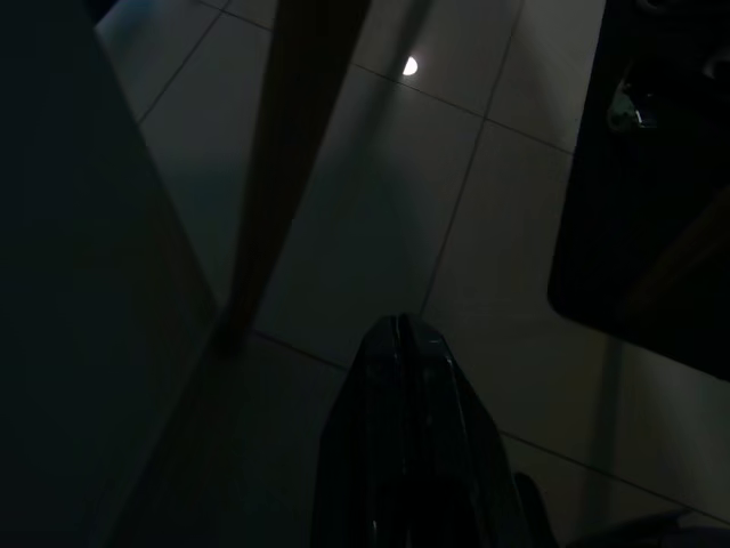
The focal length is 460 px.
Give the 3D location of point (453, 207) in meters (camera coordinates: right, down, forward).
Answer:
(0.175, -0.135, 0.878)

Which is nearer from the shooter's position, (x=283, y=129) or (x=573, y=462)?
(x=283, y=129)

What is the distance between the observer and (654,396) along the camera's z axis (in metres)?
0.807

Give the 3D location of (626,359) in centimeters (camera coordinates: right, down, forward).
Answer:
(48.5, 15.0, 82.4)

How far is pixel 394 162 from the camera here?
89.1 cm

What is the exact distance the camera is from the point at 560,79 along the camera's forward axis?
1040mm

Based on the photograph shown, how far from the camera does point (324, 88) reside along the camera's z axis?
0.269 m

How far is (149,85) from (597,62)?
3.291 feet

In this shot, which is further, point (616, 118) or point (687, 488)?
point (616, 118)

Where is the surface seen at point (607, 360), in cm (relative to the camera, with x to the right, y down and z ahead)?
(44.5, 15.0, 81.7)

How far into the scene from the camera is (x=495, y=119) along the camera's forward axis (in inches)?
38.16

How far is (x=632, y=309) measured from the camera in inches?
31.10

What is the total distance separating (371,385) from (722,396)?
3.364ft

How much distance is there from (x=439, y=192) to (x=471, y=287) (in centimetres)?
19.8

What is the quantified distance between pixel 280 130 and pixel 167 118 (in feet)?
2.187

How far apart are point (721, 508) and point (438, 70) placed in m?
0.981

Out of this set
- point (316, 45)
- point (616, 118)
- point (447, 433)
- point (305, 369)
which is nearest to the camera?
point (447, 433)

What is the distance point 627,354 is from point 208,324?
2.409 ft

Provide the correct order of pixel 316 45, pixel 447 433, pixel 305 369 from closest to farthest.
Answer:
pixel 447 433 < pixel 316 45 < pixel 305 369

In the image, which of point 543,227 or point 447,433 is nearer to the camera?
point 447,433

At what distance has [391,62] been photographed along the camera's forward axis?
977mm

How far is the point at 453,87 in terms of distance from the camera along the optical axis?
981 mm

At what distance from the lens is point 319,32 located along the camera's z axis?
0.234 meters
